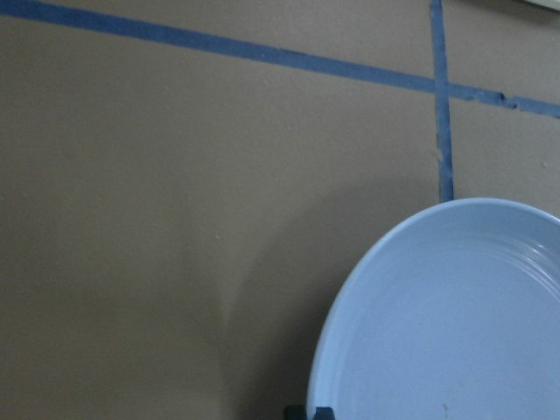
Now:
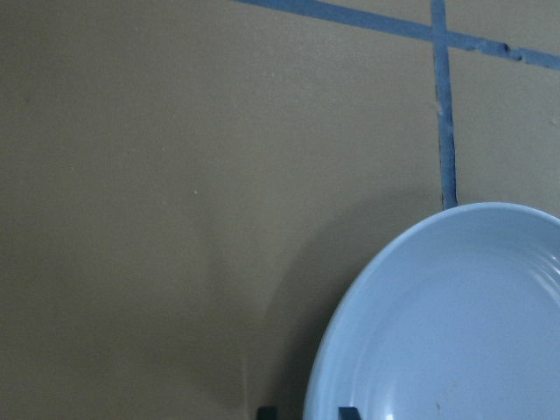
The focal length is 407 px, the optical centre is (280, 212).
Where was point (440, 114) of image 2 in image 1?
[441, 160]
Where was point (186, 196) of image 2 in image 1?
[212, 240]
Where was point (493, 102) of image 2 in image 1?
[490, 148]
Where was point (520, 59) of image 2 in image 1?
[515, 107]
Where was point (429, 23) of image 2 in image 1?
[432, 76]
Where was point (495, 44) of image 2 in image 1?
[492, 93]
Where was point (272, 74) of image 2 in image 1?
[289, 127]
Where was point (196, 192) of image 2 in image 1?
[221, 236]
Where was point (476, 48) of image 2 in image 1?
[475, 98]
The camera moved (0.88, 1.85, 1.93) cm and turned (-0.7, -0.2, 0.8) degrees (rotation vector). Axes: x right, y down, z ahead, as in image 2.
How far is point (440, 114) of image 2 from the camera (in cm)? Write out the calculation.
In image 1: (441, 160)
Lens distortion: small
Corrected for the turn = (441, 160) rotated by (0.7, 0.2, -0.8) degrees = (442, 153)
Parallax in y = 153 - 114 = 39 px
Pixels from centre = 153 - 212 = -59 px
Depth = (focal length × move down - pixels from centre × move ahead) / parallax = (407 × 1.85 - (-59) × 1.93) / 39 = (752.95 - (-113.87)) / 39 = 866.82 / 39 = 22.2 cm
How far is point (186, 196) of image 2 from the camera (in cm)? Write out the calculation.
In image 1: (212, 240)
Lens distortion: small
Corrected for the turn = (212, 240) rotated by (0.7, 0.2, -0.8) degrees = (214, 236)
Parallax in y = 236 - 196 = 40 px
Pixels from centre = 236 - 212 = 24 px
Depth = (focal length × move down - pixels from centre × move ahead) / parallax = (407 × 1.85 - 24 × 1.93) / 40 = (752.95 - 46.32) / 40 = 706.63 / 40 = 17.7 cm
